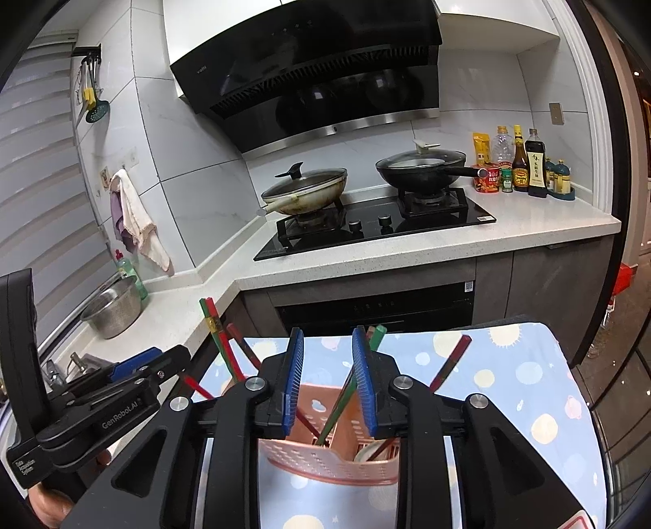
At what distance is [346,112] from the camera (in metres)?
0.855

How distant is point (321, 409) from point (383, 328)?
0.454 feet

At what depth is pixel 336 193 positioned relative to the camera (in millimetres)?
823

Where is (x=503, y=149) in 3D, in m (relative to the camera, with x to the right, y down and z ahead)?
(0.774, -0.546, 0.806)

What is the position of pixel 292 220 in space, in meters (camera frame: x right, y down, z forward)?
(-0.138, -0.211, 0.981)

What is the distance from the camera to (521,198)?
71.1 centimetres

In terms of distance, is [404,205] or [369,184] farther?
[369,184]

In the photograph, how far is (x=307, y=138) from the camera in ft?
3.181

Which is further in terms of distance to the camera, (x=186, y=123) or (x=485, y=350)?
(x=186, y=123)

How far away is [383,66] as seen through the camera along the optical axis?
0.655 metres

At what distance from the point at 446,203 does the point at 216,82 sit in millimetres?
900

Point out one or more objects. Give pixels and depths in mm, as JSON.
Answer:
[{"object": "green chopstick", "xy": [340, 403], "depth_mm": 197}]

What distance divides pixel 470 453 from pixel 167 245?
87.8 centimetres

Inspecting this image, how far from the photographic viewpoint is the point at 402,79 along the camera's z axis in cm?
69.9

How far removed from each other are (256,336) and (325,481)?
60.0 cm

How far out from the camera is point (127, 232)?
64.7 cm

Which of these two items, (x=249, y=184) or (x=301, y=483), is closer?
(x=301, y=483)

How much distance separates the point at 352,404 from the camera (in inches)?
8.73
